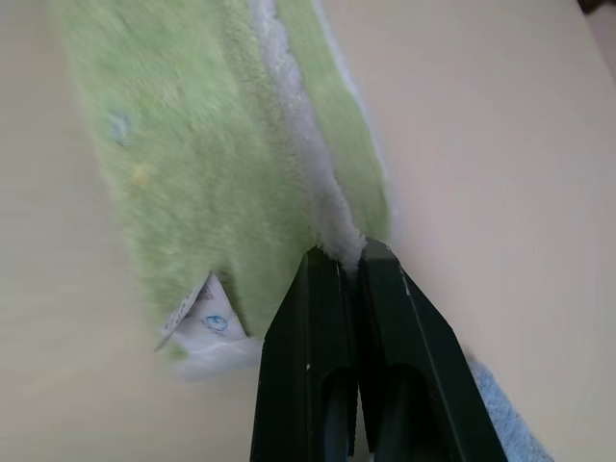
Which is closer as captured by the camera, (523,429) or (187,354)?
(187,354)

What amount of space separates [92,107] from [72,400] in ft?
0.322

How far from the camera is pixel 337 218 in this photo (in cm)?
8.3

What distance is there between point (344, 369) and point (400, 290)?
0.063ft

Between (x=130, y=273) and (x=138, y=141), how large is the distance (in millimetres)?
47

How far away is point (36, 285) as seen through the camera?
118 millimetres

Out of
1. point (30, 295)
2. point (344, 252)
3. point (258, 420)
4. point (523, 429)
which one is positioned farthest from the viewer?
point (523, 429)

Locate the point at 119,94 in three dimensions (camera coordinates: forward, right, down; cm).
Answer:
(13.8, -6.7, -4.9)

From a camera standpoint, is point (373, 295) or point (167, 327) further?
point (167, 327)

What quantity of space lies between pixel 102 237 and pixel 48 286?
0.022m

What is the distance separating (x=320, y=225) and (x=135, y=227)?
0.248ft

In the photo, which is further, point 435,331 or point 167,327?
point 167,327

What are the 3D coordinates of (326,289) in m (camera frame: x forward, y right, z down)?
(0.072, 0.004, 0.011)

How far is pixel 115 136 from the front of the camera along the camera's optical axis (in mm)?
134

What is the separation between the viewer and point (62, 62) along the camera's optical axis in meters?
0.137

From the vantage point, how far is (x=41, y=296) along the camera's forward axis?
0.118 meters

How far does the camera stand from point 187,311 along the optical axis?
0.408ft

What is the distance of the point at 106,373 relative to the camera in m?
0.119

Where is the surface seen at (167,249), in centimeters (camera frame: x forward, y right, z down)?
(12.8, -4.6, 0.7)

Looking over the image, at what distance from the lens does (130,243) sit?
0.419 feet

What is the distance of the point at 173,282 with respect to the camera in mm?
127

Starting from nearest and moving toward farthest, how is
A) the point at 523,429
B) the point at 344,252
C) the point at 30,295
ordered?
the point at 344,252
the point at 30,295
the point at 523,429
